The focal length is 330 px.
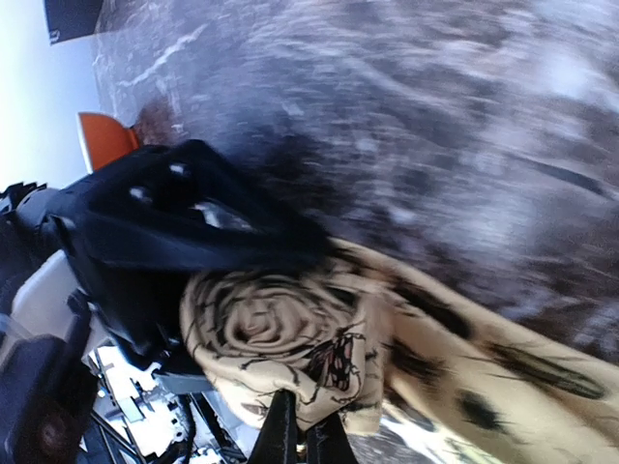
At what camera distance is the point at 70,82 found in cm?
49.3

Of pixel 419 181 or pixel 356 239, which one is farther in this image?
pixel 356 239

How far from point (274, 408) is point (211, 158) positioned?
9.5cm

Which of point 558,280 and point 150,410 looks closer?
point 558,280

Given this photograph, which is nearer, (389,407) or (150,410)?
(389,407)

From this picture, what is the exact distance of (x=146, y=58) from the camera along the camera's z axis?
0.206 m

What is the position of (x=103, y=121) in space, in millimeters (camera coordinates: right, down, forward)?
(-200, -113, 284)

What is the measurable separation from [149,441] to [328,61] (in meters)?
3.968

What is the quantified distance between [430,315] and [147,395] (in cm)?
375.8

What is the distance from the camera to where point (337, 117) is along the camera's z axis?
3.45 inches

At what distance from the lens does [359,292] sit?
0.314 ft

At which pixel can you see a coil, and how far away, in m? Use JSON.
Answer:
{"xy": [272, 333], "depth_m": 0.089}

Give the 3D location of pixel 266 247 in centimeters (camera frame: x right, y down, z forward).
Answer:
(-1.0, 0.4, 9.7)

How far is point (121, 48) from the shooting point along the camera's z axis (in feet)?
0.862

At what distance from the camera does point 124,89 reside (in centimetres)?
29.7

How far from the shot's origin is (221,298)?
0.327 ft

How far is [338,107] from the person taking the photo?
3.38 inches

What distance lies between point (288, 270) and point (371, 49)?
6.8 centimetres
